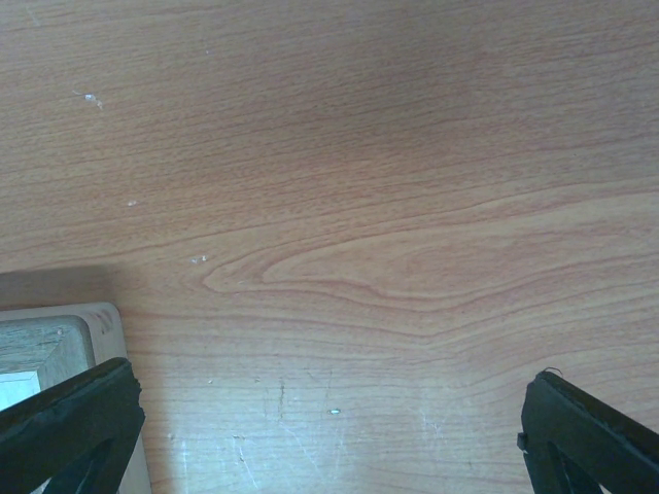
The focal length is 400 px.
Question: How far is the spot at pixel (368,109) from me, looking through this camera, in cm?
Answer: Approx. 16.3 centimetres

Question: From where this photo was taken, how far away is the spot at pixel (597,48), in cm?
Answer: Approx. 15.5 centimetres

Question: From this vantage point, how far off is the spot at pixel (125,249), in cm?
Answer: Approx. 17.6 centimetres

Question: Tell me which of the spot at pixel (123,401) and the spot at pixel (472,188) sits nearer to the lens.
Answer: The spot at pixel (123,401)

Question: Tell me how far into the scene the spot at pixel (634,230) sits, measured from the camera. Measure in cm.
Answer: Approx. 16.2 centimetres

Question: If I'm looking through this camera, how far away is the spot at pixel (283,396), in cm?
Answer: Approx. 17.9 centimetres

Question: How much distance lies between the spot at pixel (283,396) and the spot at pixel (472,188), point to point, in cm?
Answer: Approx. 12.1 centimetres

